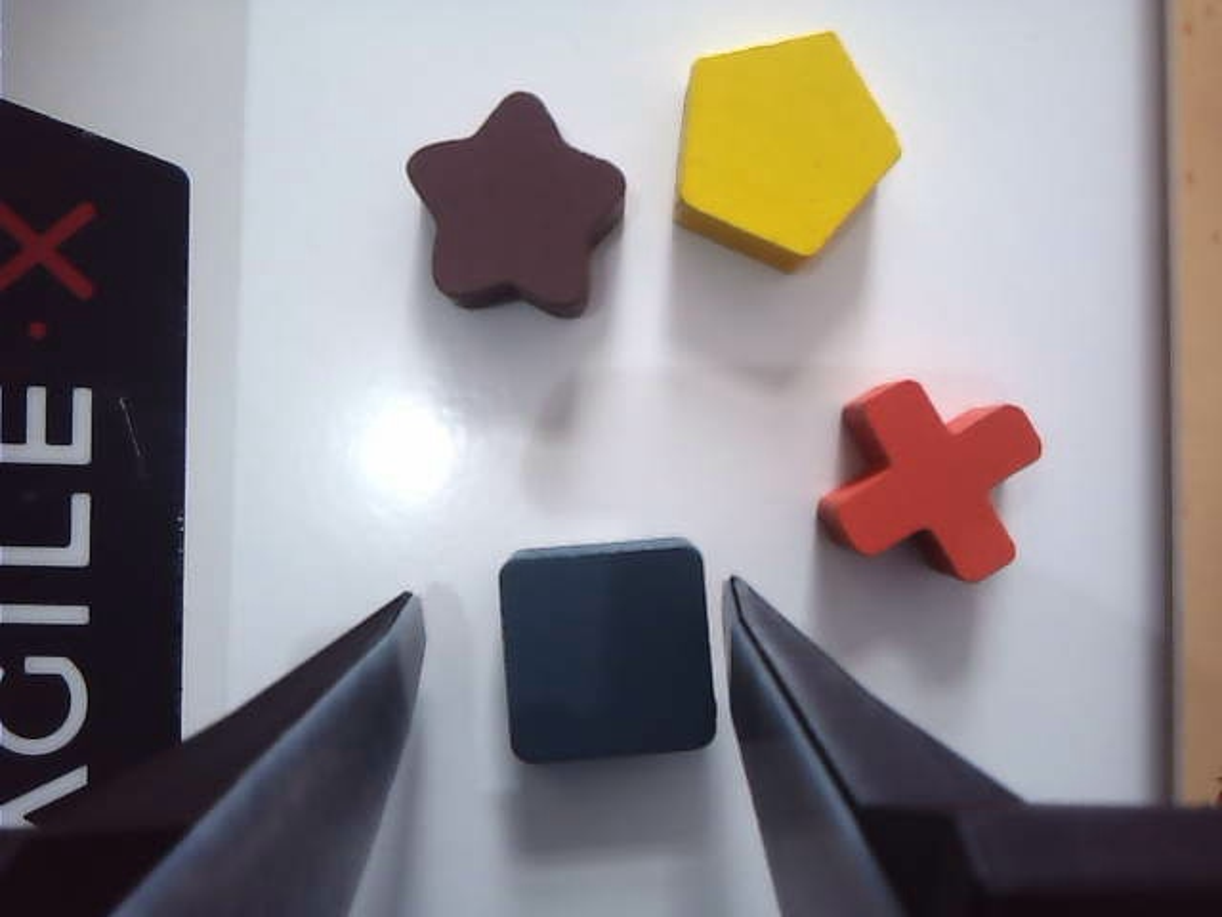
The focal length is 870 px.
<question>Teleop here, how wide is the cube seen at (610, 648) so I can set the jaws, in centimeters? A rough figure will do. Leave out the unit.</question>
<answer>3</answer>
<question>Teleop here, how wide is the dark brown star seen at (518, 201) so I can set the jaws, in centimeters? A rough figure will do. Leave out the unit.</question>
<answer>3</answer>
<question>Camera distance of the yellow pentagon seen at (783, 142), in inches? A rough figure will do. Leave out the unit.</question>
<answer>6</answer>
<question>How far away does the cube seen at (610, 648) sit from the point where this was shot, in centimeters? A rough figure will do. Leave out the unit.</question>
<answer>13</answer>
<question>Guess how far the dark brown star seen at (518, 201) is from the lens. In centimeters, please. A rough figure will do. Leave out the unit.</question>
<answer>14</answer>
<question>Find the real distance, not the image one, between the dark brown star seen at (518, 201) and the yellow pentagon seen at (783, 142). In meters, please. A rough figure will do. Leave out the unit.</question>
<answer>0.04</answer>
